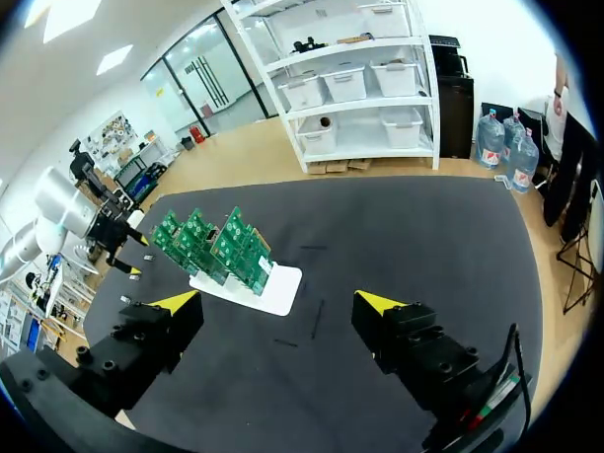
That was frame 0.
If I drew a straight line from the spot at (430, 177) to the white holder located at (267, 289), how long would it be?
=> 38.0 centimetres
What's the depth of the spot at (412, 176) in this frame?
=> 37.9 centimetres
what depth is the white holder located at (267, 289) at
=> 31.5 centimetres
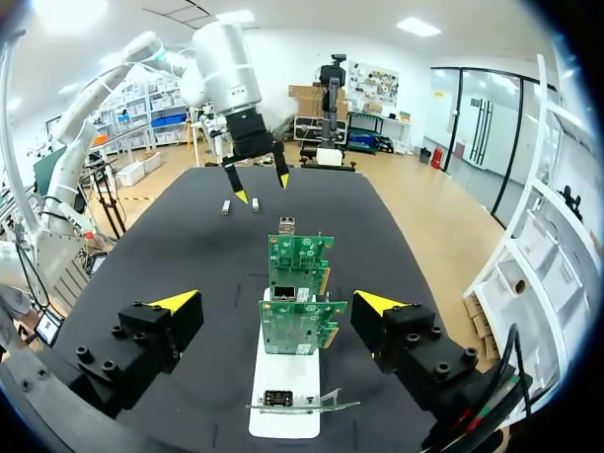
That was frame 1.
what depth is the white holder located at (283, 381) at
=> 20.0 centimetres
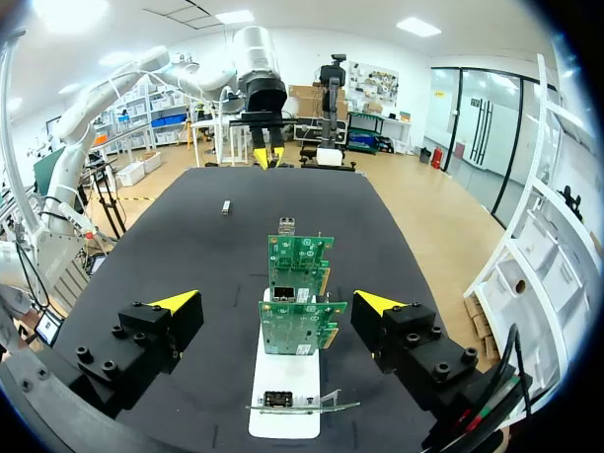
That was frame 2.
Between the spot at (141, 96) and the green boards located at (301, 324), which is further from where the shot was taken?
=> The spot at (141, 96)
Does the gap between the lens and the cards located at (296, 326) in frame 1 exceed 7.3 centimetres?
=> Yep
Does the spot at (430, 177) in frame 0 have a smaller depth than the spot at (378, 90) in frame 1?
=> Yep
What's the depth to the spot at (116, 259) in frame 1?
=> 31.3 centimetres
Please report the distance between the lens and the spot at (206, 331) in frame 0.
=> 29.2 centimetres
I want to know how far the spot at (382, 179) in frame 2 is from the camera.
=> 268.4 centimetres
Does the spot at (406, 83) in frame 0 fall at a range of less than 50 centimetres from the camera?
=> Nope
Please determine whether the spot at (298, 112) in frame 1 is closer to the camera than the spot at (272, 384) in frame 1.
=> Nope
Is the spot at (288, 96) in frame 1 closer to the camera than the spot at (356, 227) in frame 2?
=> Nope
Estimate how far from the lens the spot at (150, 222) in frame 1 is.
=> 42.4 centimetres
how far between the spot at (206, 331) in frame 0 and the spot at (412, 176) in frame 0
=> 48.5 centimetres
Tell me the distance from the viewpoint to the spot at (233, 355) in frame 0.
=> 25.6 centimetres
